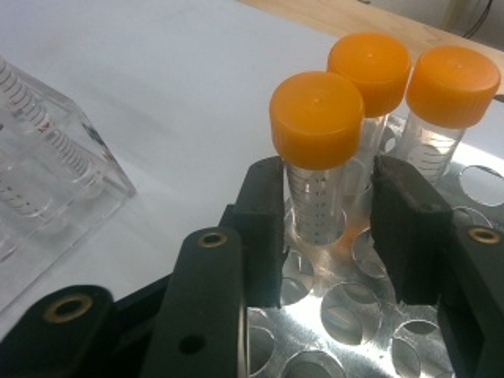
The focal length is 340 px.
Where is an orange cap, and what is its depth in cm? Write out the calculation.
Pixel: (317, 109)
Endpoints: (271, 121), (361, 121)
Size in pixels = 361 - 271 = 90 px
Physical size ≈ 1.9 cm
Depth = focal length × physical size / size in pixels = 340 × 1.9 / 90 = 7.2 cm
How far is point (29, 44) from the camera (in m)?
0.283
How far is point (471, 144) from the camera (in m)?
0.243
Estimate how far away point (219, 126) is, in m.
0.242
